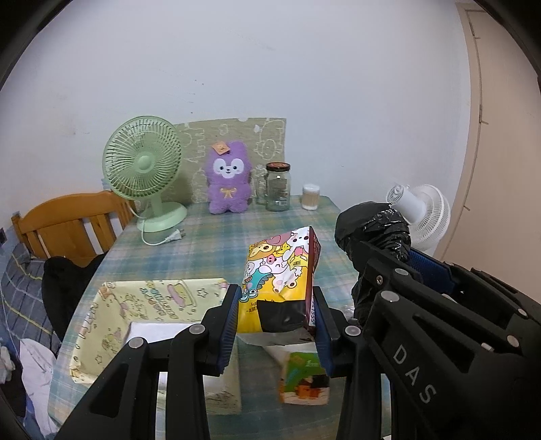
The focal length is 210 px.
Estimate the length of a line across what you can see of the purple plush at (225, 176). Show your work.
Physical span ≈ 12.9 cm
Edge pixels: (207, 178), (249, 175)
Span in the image = sqrt((249 - 207)^2 + (178 - 175)^2) = 42 px
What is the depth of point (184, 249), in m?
0.473
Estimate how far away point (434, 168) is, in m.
0.794
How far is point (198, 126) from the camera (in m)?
0.564
